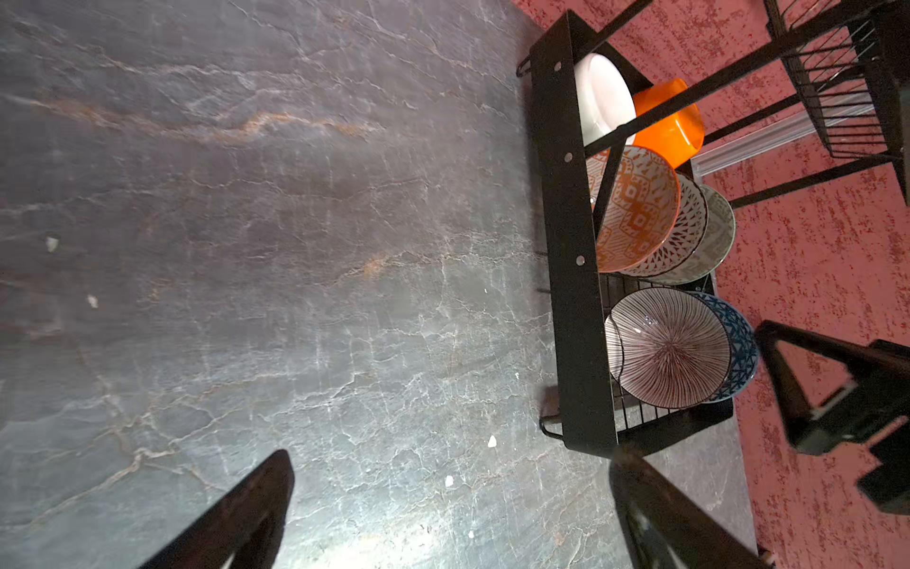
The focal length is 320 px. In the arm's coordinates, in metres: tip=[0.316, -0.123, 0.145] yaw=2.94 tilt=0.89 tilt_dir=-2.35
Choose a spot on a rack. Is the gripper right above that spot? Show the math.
Rack: at (571, 247)
Spot straight below the gripper: (328, 415)
Gap right in the picture ≈ 0.190 m
Gap up in the picture ≈ 0.126 m
Picture right, in the arm's axes = (cos(yaw), sin(yaw)) = (cos(2.94), sin(2.94)) = (-0.980, 0.200)
Picture up, in the arm's axes = (-sin(yaw), cos(yaw)) = (-0.200, -0.980)
Move = gap right · picture right + gap up · picture up = 0.190 · (-0.980, 0.200) + 0.126 · (-0.200, -0.980) = (-0.211, -0.085) m
New position = tip + move = (0.316, -0.123) + (-0.211, -0.085) = (0.105, -0.208) m
Length of the move = √((-0.211)² + (-0.085)²) = 0.227 m
Lined up (within 0.02 m)? 0.227 ≥ 0.02, so no
